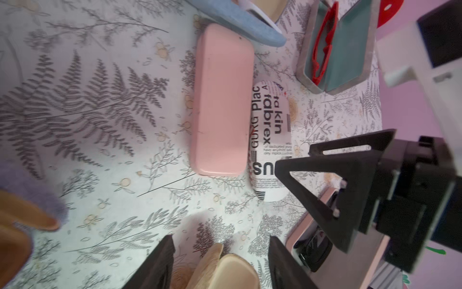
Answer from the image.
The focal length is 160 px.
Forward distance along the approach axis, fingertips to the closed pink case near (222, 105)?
The axial distance from the jaws to the closed pink case near (222, 105) is 12.5 cm.
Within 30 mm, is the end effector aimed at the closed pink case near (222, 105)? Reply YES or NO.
NO
